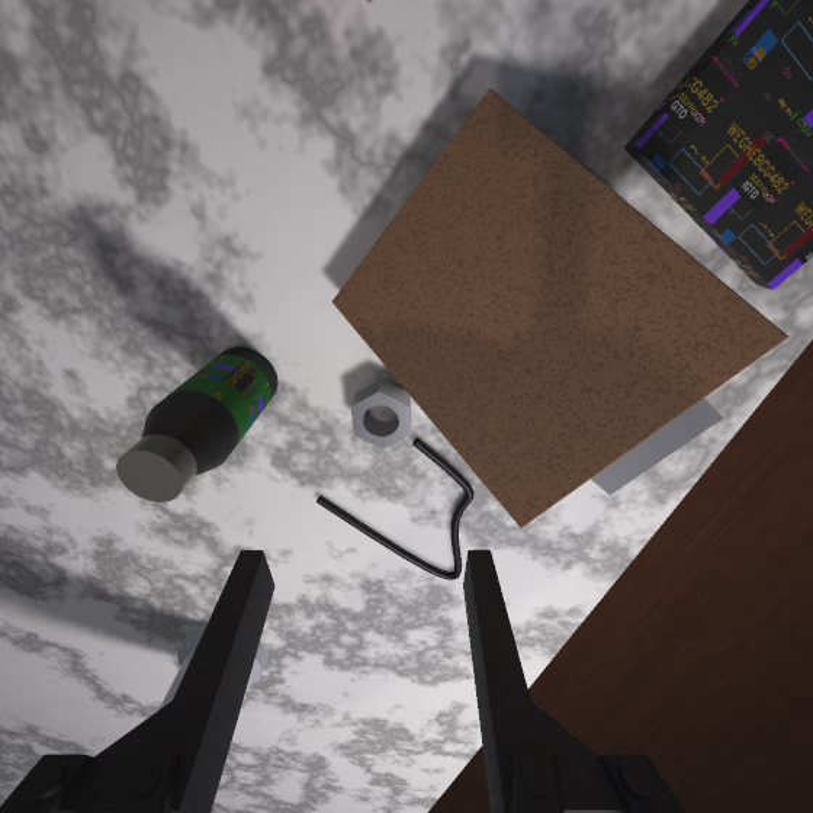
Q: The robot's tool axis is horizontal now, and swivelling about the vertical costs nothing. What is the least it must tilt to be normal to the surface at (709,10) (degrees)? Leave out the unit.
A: 90
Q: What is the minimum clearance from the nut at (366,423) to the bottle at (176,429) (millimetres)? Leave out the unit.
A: 55
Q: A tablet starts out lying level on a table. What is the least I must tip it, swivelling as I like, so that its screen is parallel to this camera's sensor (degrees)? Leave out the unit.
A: 29
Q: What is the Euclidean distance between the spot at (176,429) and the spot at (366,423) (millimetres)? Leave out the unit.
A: 118
